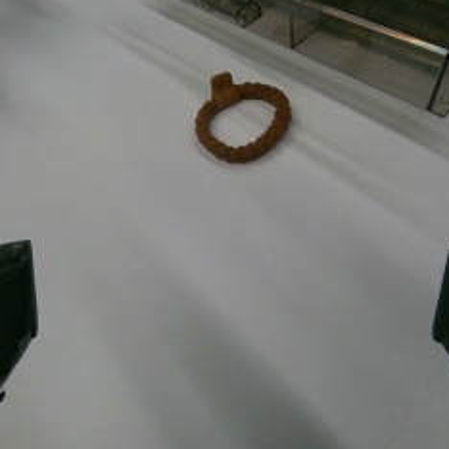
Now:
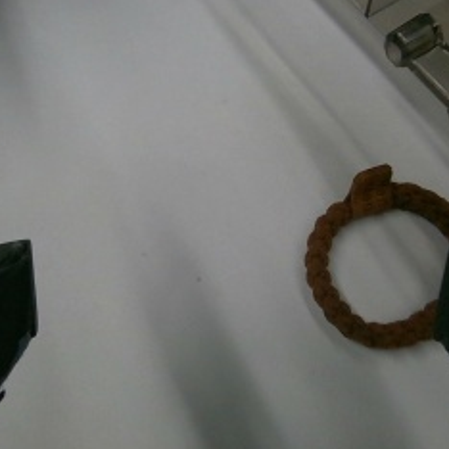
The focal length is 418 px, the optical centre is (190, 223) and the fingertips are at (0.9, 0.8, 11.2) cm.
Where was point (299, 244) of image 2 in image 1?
[192, 130]
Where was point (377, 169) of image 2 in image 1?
[222, 75]
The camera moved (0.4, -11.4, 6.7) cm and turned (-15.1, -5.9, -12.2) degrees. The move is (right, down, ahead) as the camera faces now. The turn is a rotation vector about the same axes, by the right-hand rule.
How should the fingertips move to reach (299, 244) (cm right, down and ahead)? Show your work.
Match in image 1: (192, 130)
Lens distortion: small
Corrected for the turn = (192, 130) rotated by (15.1, 5.9, 12.2) degrees = (272, 11)
Parallax in y = 11 - 244 = -233 px
Pixels from centre = 11 - 223 = -212 px
Depth = (focal length × move down - pixels from centre × move ahead) / parallax = (418 × (-11.4) - (-212) × 6.7) / (-233) = (-4765.2 - (-1420.4)) / (-233) = -3344.8 / (-233) = 14.4 cm
Right of the camera = (x - centre x) × depth / focal length = (299 - 190) × 14.4 / 418 = 3.8 cm
Down from the camera = (y - centre y) × depth / focal length = (244 - 223) × 14.4 / 418 = 0.7 cm
From the fingertips = (right, down, depth) - fingertips = (3.8, 0.7, 14.4) - (0.9, 0.8, 11.2) = (2.9, -0.1, 3.2) cm
Would closing now pinch that exact spot? no
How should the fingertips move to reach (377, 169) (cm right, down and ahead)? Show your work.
Match in image 1: (222, 75)
Lens distortion: small
Corrected for the turn = (222, 75) rotated by (15.1, 5.9, 12.2) degrees = (322, -51)
Parallax in y = -51 - 169 = -220 px
Pixels from centre = -51 - 223 = -274 px
Depth = (focal length × move down - pixels from centre × move ahead) / parallax = (418 × (-11.4) - (-274) × 6.7) / (-220) = (-4765.2 - (-1835.8)) / (-220) = -2929.4 / (-220) = 13.3 cm
Right of the camera = (x - centre x) × depth / focal length = (377 - 190) × 13.3 / 418 = 6.0 cm
Down from the camera = (y - centre y) × depth / focal length = (169 - 223) × 13.3 / 418 = -1.7 cm
From the fingertips = (right, down, depth) - fingertips = (6.0, -1.7, 13.3) - (0.9, 0.8, 11.2) = (5.1, -2.5, 2.1) cm
Would closing now pinch that exact spot? no
